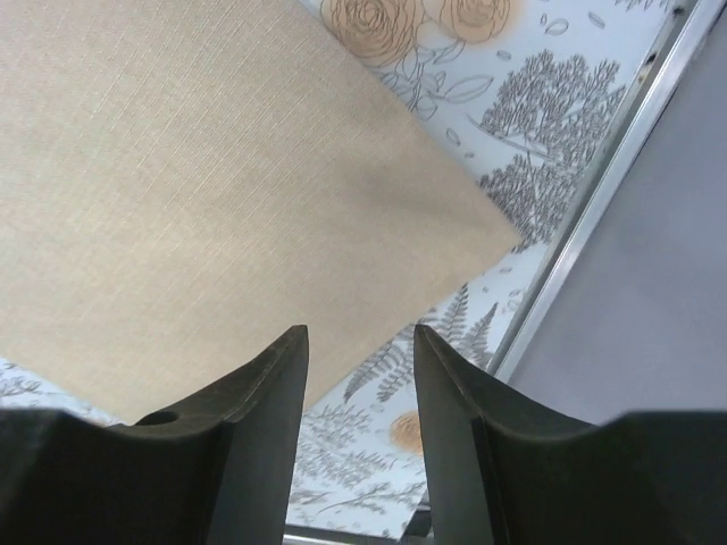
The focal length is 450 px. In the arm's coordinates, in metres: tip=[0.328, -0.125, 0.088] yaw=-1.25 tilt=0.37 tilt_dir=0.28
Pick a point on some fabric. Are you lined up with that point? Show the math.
Fabric: pixel (218, 186)
Spot straight below the gripper: (359, 236)
Error right in the image ≈ -0.065 m
Error up in the image ≈ 0.026 m
Image right, in the arm's axes = (cos(yaw), sin(yaw)) = (cos(-1.25), sin(-1.25)) = (0.315, -0.949)
Image up, in the arm's axes = (-sin(yaw), cos(yaw)) = (0.949, 0.315)
Move = error right × image right + error up × image up = -0.065 × (0.315, -0.949) + 0.026 × (0.949, 0.315) = (0.004, 0.070) m
Goal = tip + move = (0.328, -0.125) + (0.004, 0.070) = (0.332, -0.055) m
Distance to move = √(0.004² + 0.070²) = 0.070 m
Lined up (within 0.02 m)? 0.070 ≥ 0.02, so no
